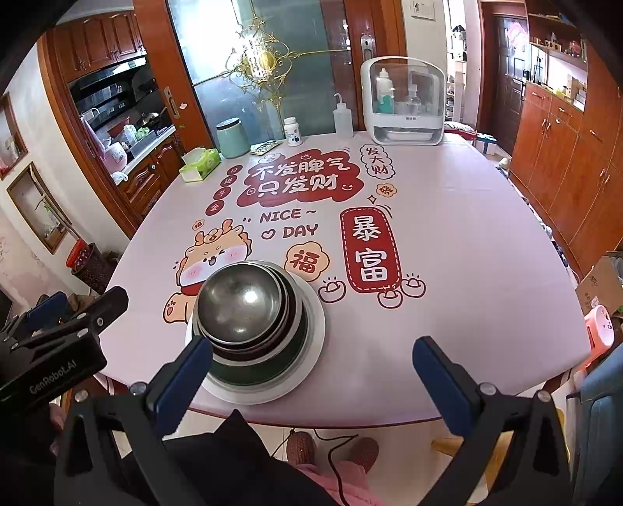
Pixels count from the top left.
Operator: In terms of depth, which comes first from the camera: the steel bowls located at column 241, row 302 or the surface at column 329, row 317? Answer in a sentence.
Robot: When the steel bowls located at column 241, row 302 and the surface at column 329, row 317 are compared by distance to the camera, the closer is the steel bowls located at column 241, row 302.
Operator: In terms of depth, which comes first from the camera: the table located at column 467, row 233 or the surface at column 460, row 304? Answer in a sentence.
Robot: When the table located at column 467, row 233 and the surface at column 460, row 304 are compared by distance to the camera, the closer is the surface at column 460, row 304.
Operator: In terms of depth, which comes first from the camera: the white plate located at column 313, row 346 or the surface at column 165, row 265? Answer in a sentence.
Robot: When the white plate located at column 313, row 346 and the surface at column 165, row 265 are compared by distance to the camera, the closer is the white plate located at column 313, row 346.
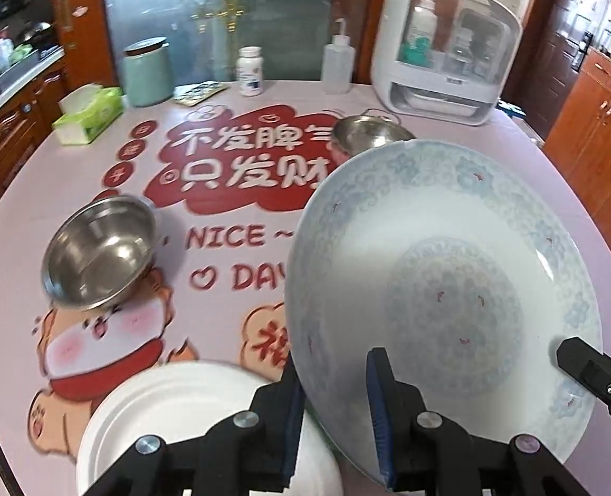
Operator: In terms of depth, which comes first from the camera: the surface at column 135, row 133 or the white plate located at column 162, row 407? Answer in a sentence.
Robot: When the surface at column 135, row 133 and the white plate located at column 162, row 407 are compared by distance to the camera, the closer is the white plate located at column 162, row 407.
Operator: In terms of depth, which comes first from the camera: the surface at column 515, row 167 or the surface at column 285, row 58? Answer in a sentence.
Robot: When the surface at column 515, row 167 and the surface at column 285, row 58 are compared by distance to the camera, the closer is the surface at column 515, row 167.
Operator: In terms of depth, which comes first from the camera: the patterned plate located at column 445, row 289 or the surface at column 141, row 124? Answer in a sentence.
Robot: When the patterned plate located at column 445, row 289 and the surface at column 141, row 124 are compared by distance to the camera, the closer is the patterned plate located at column 445, row 289.
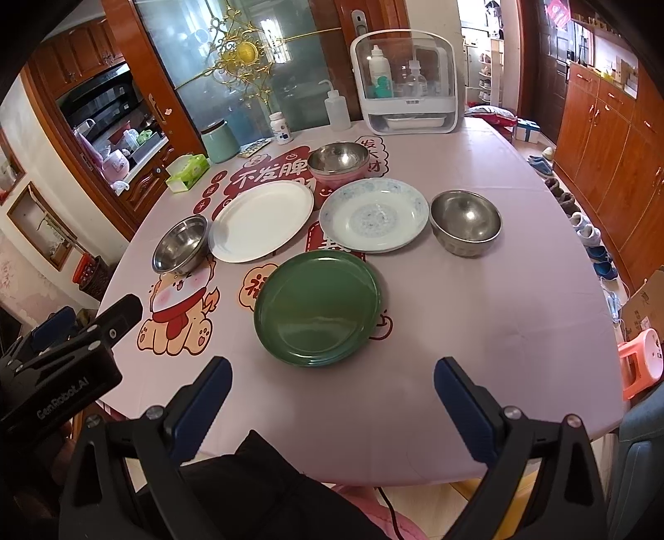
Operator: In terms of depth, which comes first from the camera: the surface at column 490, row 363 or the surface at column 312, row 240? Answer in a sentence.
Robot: When the surface at column 490, row 363 and the surface at column 312, row 240 are compared by distance to the camera, the closer is the surface at column 490, row 363.
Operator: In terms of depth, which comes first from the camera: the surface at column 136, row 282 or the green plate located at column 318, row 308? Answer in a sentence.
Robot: When the surface at column 136, row 282 and the green plate located at column 318, row 308 are compared by distance to the camera, the closer is the green plate located at column 318, row 308.
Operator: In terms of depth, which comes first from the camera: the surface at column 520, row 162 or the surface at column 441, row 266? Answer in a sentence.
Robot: When the surface at column 520, row 162 and the surface at column 441, row 266 are compared by distance to the camera, the closer is the surface at column 441, row 266.
